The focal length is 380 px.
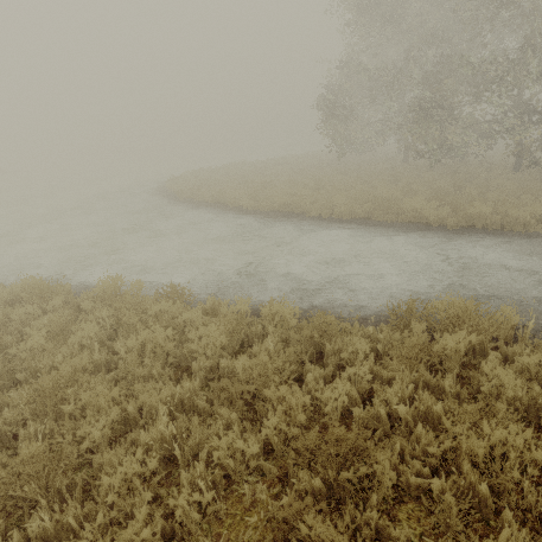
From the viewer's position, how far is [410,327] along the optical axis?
229 inches

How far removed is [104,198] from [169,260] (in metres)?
13.7

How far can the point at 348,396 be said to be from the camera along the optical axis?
4.63 meters

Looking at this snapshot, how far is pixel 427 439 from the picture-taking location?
378cm

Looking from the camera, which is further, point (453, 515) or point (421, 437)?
point (421, 437)

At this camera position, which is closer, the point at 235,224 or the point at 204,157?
the point at 235,224

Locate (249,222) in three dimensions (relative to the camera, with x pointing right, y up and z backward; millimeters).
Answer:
(-791, 1883, -14400)

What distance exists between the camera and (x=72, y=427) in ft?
14.5

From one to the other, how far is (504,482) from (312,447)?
5.48 feet

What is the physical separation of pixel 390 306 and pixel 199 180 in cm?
1828

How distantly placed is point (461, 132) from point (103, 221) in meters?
17.7

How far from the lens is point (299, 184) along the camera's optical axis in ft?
64.6

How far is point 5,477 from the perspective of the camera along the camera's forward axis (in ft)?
11.2

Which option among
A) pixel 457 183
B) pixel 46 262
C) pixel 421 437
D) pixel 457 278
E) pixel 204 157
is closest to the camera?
pixel 421 437

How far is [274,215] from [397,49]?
15.0 meters

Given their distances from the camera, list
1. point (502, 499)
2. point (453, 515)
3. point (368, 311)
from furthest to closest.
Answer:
point (368, 311) > point (502, 499) > point (453, 515)

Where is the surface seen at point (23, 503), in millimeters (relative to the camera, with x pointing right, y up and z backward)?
(-2241, -2097, -3626)

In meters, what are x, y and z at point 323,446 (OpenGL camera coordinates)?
(0.49, -1.61, -3.57)

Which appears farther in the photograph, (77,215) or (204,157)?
(204,157)
